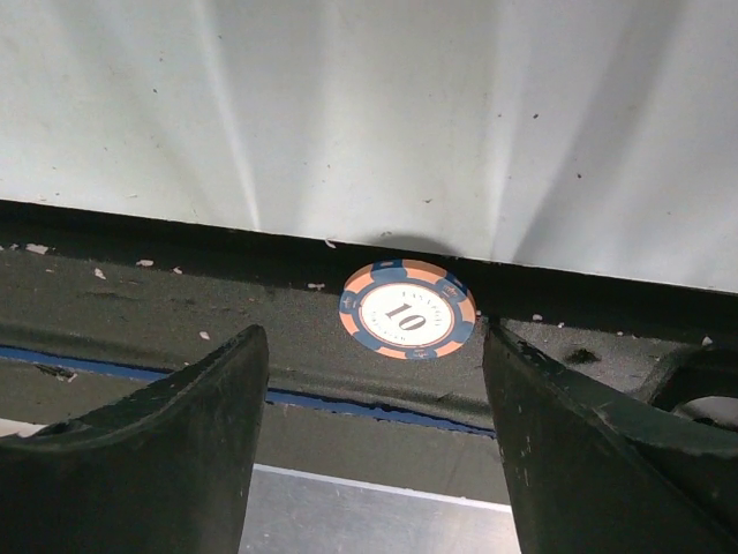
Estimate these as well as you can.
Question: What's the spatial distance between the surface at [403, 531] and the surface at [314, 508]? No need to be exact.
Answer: Taking depth into account, the surface at [403, 531] and the surface at [314, 508] are 50 mm apart.

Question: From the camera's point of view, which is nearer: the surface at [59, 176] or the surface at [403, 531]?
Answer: Comparing how far the surface at [59, 176] and the surface at [403, 531] are from the camera, the nearer is the surface at [59, 176].

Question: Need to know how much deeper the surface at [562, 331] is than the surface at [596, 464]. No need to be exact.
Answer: With the surface at [596, 464] set to zero depth, the surface at [562, 331] sits at 70 mm.

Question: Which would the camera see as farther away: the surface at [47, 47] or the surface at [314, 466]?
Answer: Ranking the surface at [47, 47] and the surface at [314, 466] by depth, the farther comes out as the surface at [314, 466].

